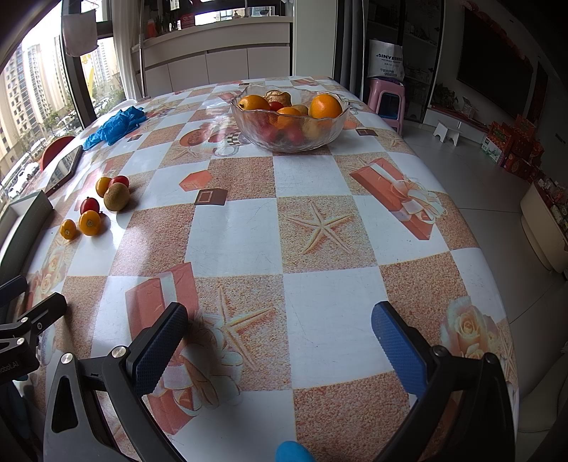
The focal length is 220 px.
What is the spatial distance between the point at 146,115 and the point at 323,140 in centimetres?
40.1

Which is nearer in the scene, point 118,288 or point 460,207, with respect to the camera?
point 118,288

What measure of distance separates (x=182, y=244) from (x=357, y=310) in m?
0.12

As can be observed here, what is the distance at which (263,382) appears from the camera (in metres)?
0.09

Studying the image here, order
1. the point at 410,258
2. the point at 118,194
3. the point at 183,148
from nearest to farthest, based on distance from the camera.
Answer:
the point at 410,258 → the point at 118,194 → the point at 183,148

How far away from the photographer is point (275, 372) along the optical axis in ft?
0.31

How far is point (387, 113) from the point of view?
51.18 inches

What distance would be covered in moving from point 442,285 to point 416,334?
67mm

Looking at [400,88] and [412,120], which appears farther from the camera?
[412,120]

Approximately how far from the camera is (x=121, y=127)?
278mm

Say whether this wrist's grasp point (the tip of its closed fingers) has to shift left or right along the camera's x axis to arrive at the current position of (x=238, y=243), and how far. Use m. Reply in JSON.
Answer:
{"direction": "left", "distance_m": 0.027}

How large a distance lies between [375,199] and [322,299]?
100 millimetres

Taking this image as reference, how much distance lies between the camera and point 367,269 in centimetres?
12.7

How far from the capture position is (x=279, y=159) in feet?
0.66

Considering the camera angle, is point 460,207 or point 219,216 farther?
point 460,207

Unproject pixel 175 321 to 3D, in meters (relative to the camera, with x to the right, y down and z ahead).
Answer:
(-0.051, 0.039, 0.094)

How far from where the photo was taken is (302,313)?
0.11m

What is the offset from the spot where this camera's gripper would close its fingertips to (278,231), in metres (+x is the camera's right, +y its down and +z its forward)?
(-0.001, -0.044, 0.018)

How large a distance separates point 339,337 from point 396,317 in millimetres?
32

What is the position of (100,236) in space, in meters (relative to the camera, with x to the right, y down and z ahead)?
(-0.157, -0.005, 0.146)

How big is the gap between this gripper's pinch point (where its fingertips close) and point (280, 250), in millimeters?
33

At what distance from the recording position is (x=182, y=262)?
132 mm

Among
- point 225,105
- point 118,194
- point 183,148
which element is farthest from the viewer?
point 225,105

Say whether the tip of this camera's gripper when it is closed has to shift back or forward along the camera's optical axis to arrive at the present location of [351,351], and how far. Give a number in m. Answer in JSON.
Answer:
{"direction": "back", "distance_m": 0.030}

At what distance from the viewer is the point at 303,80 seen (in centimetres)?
43.5

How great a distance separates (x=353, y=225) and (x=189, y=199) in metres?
0.13

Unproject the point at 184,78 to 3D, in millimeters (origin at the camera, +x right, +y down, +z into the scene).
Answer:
(-669, -1157, 1109)
